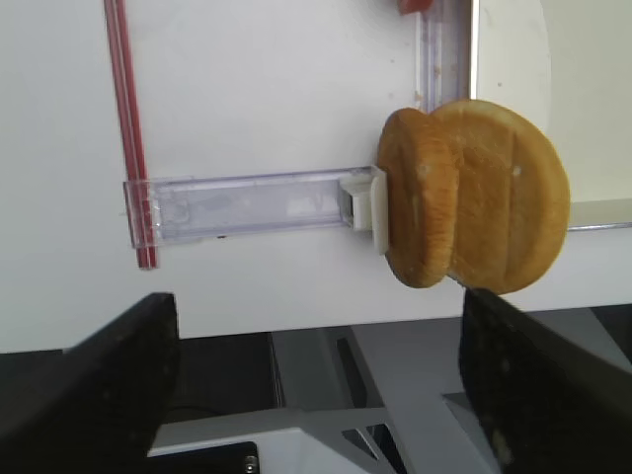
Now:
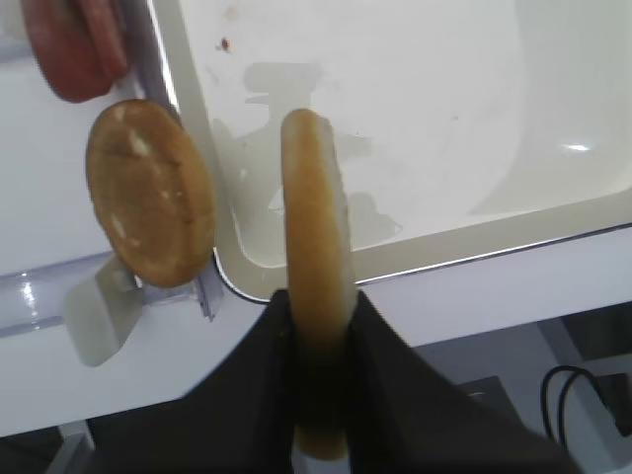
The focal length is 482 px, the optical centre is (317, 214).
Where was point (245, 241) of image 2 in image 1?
hidden
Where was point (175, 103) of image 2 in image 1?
[474, 29]
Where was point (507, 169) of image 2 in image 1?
out of view
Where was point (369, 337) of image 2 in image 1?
on the gripper
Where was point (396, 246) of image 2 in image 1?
[613, 203]
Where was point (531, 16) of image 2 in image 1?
out of view
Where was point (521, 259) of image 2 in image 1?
out of view
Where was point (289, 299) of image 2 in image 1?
on the gripper
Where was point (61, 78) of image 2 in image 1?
out of view
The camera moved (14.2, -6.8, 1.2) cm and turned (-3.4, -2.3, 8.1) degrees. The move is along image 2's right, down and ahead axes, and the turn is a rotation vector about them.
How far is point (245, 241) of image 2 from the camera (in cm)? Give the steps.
Match in image 1: hidden, so can't triangulate
Depth by eye: about 27.3 cm
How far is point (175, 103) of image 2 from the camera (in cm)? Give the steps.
Match in image 1: (474, 29)
Lens distortion: small
With the camera's turn undone = (474, 29) rotated by (3.4, 2.3, -8.1) degrees = (469, -30)
Disparity in x = 469 - 175 = 294 px
Pixels from centre = 469 - 317 = 152 px
Depth = (focal length * move right - pixels from centre * move ahead) / disparity = (482 * 14.2 - 152 * 1.2) / 294 = (6844.4 - 182.4) / 294 = 6662 / 294 = 22.7 cm
